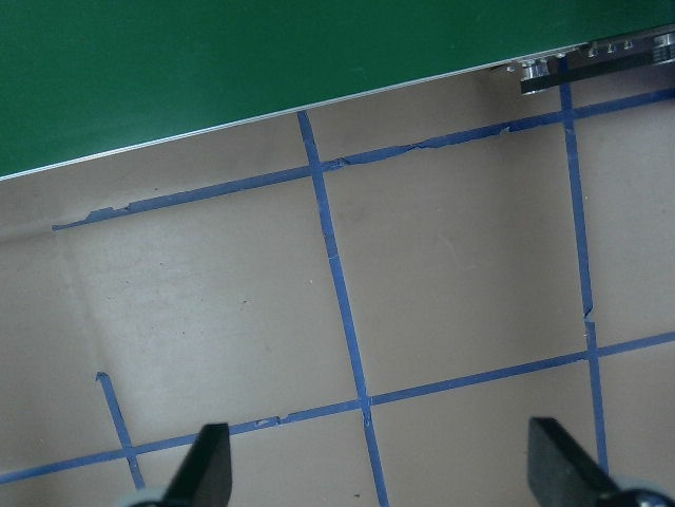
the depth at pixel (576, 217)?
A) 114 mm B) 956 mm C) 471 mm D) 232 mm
C
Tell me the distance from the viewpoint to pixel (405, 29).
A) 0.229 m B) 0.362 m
B
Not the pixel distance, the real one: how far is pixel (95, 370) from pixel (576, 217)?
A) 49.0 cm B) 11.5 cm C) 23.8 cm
A
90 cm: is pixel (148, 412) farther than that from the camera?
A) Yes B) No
B
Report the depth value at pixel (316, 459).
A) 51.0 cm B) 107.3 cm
A
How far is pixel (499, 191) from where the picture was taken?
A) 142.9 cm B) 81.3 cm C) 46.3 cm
C
